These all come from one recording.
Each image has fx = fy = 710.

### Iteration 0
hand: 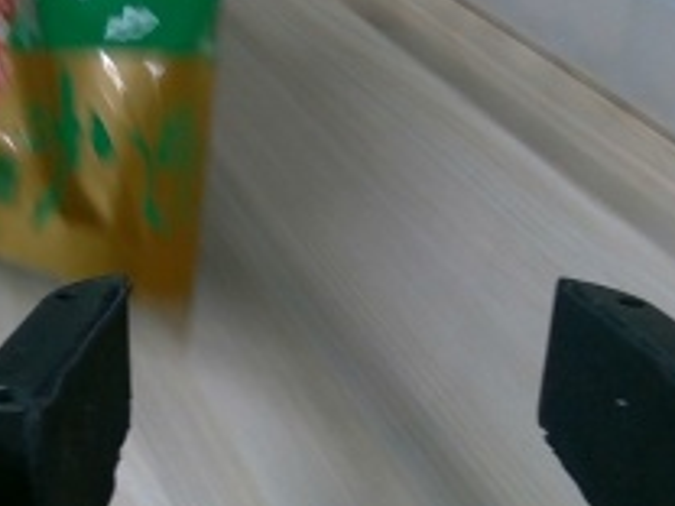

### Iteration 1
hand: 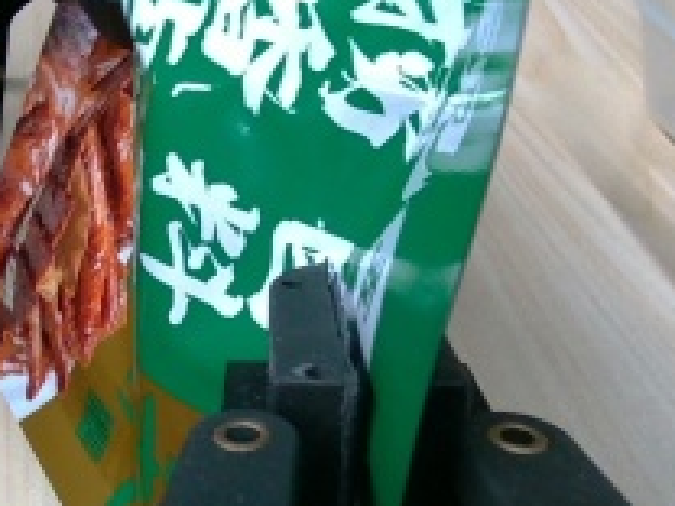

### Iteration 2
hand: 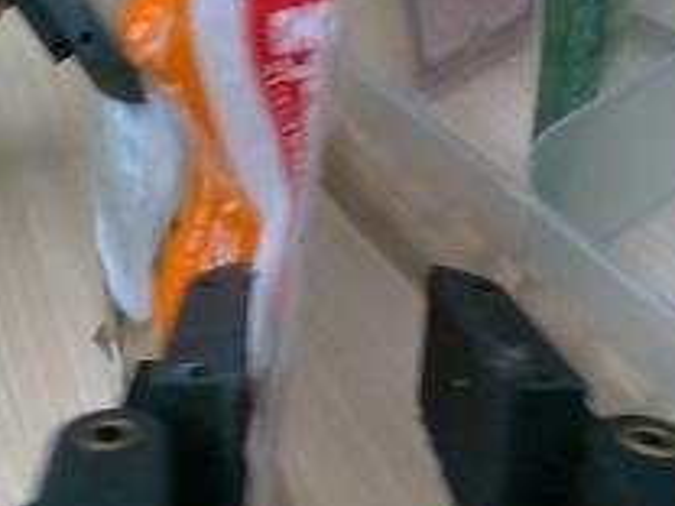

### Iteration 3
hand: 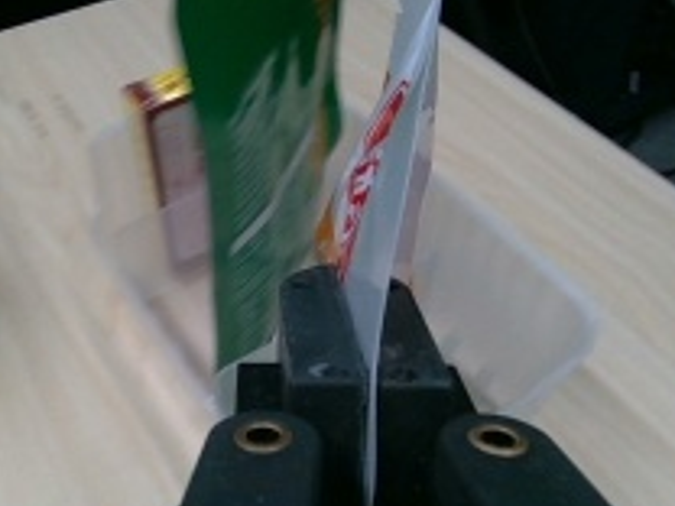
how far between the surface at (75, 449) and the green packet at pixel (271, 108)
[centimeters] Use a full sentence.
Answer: The segment joining the surface at (75, 449) and the green packet at pixel (271, 108) has a length of 20.1 centimetres.
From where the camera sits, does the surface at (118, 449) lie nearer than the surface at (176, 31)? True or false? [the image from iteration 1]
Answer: false
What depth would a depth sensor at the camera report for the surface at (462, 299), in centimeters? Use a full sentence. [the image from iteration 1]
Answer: The depth of the surface at (462, 299) is 22.4 centimetres.
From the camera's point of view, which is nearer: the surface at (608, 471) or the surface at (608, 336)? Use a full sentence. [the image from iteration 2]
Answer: Comparing how far the surface at (608, 471) and the surface at (608, 336) are from the camera, the nearer is the surface at (608, 471).
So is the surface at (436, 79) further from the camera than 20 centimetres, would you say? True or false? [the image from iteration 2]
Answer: true
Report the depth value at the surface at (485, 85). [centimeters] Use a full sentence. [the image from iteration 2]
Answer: The depth of the surface at (485, 85) is 30.6 centimetres.
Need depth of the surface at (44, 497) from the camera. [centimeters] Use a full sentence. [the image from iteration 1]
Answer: The z-distance from the camera to the surface at (44, 497) is 21.7 centimetres.
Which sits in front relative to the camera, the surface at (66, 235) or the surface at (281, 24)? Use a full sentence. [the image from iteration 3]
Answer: The nearer to the camera, of the surface at (66, 235) and the surface at (281, 24), is the surface at (281, 24).
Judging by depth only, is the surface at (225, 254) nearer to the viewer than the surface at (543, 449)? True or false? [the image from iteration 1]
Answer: false
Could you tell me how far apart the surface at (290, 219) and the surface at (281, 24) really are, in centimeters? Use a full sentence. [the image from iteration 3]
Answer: In the real scene, the surface at (290, 219) and the surface at (281, 24) are separated by 8.6 centimetres, point to point.
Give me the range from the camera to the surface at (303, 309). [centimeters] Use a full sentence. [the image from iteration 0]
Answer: The surface at (303, 309) has a depth from the camera of 20.6 centimetres.
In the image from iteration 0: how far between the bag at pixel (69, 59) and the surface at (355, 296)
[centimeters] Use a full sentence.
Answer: The 3D distance between the bag at pixel (69, 59) and the surface at (355, 296) comes to 10.0 centimetres.
